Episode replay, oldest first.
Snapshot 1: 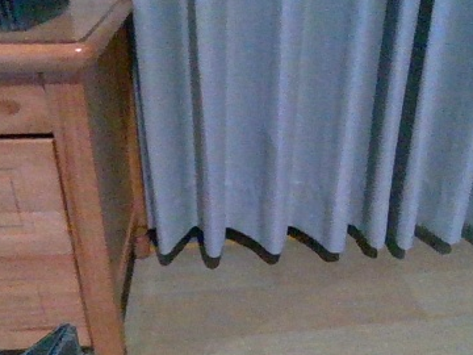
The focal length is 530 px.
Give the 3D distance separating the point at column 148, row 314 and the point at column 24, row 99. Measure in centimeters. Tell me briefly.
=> approx 53.0 cm
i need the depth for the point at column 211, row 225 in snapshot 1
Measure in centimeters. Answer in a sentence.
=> It's 93.7 cm away.
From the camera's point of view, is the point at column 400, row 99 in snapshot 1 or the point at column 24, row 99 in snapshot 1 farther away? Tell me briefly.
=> Probably the point at column 400, row 99 in snapshot 1.
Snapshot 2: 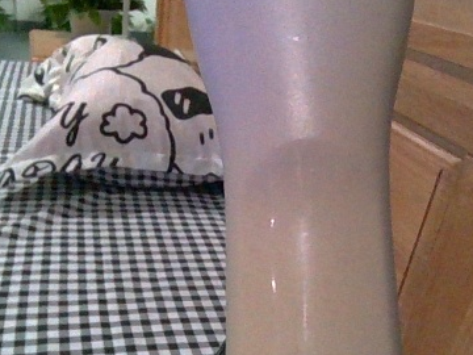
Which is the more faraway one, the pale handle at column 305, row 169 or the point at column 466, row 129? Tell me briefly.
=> Probably the point at column 466, row 129.
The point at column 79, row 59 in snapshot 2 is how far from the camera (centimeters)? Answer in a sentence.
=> The depth is 86.4 cm.
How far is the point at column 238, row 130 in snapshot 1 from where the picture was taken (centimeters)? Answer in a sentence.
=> The point at column 238, row 130 in snapshot 1 sits about 90.9 cm away.
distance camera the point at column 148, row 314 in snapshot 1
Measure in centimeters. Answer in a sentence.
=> I'd say 95.5 cm.
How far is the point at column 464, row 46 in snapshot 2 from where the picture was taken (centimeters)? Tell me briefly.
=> About 43.6 cm.
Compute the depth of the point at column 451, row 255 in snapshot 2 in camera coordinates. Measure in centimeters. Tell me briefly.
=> Maybe 42.1 cm.
